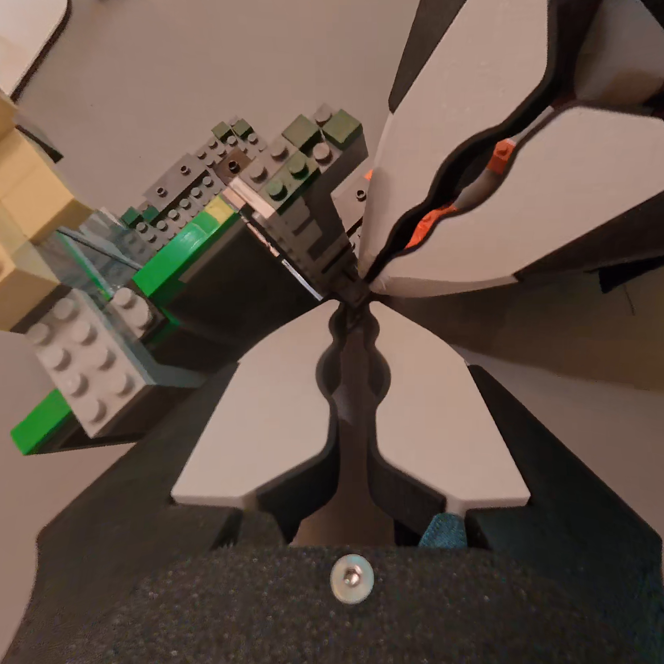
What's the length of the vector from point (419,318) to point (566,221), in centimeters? 7.7 cm
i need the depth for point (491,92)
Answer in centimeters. 8.4 cm
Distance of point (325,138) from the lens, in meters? 0.096 m
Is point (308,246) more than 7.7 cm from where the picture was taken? yes
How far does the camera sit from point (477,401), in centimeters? 8.2 cm
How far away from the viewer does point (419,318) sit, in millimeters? 155 mm
